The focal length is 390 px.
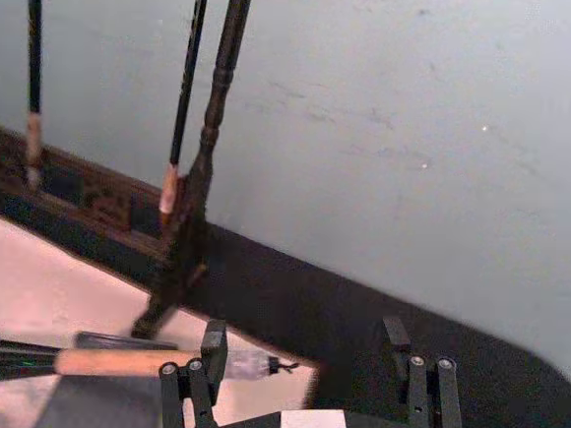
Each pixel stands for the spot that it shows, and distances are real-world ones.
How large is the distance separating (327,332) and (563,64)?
31.4 cm

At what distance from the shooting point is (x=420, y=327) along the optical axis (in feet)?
1.345

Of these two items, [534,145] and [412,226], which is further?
[412,226]

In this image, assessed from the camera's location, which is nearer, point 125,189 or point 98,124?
point 125,189

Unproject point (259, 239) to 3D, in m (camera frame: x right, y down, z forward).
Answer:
(-0.032, 0.031, 0.480)

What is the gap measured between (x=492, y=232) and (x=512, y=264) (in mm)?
41

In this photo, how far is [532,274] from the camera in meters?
0.399

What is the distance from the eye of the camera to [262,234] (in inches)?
18.75

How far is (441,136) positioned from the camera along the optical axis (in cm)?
37.6

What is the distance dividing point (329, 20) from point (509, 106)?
0.609 feet

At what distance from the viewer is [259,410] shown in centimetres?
27.5

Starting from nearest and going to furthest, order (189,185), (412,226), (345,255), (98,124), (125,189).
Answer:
(189,185) → (125,189) → (412,226) → (345,255) → (98,124)

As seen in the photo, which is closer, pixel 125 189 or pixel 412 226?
pixel 125 189

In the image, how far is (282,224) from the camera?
1.521 ft

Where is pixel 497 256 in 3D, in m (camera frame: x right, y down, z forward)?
(0.222, 0.044, 0.403)

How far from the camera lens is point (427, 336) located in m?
0.401

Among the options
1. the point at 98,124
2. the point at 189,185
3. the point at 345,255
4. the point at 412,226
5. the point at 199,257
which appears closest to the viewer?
the point at 189,185

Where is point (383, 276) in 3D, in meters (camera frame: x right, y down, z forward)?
(0.113, 0.073, 0.449)

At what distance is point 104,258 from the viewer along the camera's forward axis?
37.1 cm

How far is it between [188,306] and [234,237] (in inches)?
5.41

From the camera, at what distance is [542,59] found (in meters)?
0.329

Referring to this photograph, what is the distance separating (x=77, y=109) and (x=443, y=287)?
0.497 meters

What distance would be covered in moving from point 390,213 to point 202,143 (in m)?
0.234
